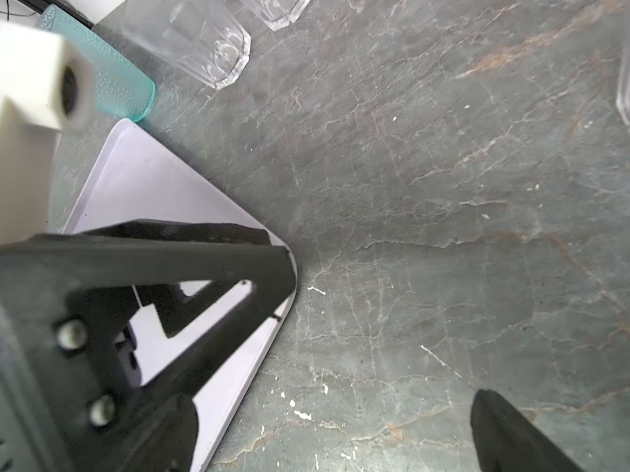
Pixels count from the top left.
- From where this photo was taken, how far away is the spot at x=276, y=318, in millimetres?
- The depth is 238 mm.
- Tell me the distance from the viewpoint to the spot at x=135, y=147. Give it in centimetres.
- Its depth is about 42 cm.
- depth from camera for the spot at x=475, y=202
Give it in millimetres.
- Looks like 178 mm.
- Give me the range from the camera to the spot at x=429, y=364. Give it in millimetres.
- Somewhere near 175 mm.
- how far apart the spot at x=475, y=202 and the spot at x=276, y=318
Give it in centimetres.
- Roughly 15 cm in a straight line.
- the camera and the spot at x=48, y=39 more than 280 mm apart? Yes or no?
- no
